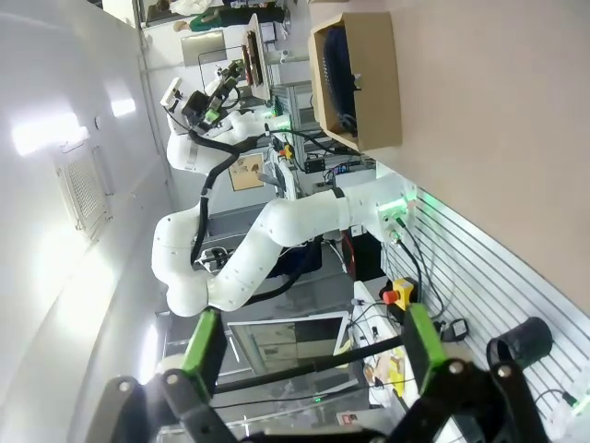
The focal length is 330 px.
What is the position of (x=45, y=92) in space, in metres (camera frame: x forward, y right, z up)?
(2.096, -2.142, 1.157)

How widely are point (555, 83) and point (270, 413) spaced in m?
2.74

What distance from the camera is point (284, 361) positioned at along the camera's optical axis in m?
1.17

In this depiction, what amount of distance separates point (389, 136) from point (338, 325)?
635mm

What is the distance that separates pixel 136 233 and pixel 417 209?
3.80 metres

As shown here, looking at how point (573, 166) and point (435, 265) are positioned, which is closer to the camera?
point (573, 166)

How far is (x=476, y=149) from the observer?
0.37m

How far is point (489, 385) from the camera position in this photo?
3.34 inches

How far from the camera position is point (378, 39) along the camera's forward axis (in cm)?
47.5

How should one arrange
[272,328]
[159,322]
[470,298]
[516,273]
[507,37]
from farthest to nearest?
[159,322]
[272,328]
[470,298]
[516,273]
[507,37]

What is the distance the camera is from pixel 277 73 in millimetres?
4373

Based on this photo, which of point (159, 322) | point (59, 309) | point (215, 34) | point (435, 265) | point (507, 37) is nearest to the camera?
point (507, 37)

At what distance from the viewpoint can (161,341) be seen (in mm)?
3597

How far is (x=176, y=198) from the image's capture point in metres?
5.95

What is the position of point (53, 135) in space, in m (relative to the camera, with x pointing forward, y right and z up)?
(2.217, -2.058, 0.789)

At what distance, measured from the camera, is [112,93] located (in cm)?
365.2

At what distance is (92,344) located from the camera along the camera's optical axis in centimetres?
229.9

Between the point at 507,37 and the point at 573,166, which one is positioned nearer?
the point at 573,166

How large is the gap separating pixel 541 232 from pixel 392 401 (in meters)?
0.86

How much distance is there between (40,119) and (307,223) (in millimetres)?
2566

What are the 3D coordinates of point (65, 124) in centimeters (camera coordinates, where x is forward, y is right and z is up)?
(243.1, -211.3, 95.4)

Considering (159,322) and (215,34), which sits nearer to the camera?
(159,322)

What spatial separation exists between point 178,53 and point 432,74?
20.640 feet
